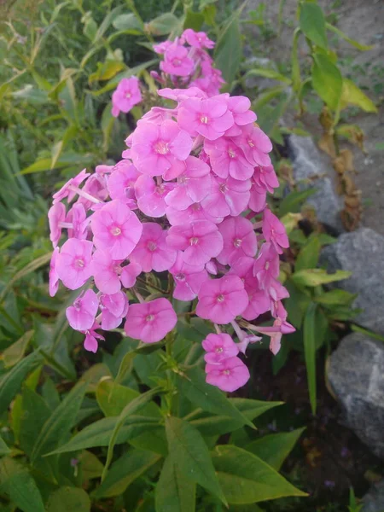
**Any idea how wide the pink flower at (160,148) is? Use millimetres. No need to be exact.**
30

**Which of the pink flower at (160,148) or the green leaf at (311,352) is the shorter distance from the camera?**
pink flower

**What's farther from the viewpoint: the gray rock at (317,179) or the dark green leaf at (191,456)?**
gray rock

